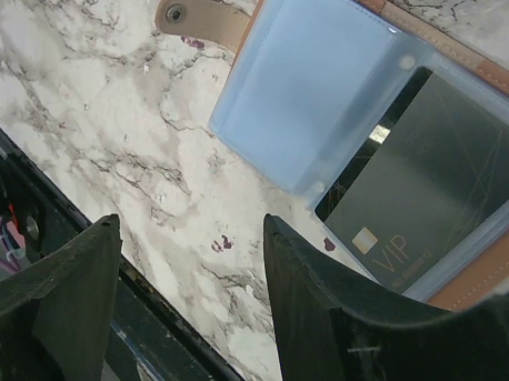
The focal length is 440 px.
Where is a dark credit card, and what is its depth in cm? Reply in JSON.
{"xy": [440, 163], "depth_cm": 16.4}
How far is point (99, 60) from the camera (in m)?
0.34
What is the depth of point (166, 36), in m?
0.28
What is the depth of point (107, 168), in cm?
37.6
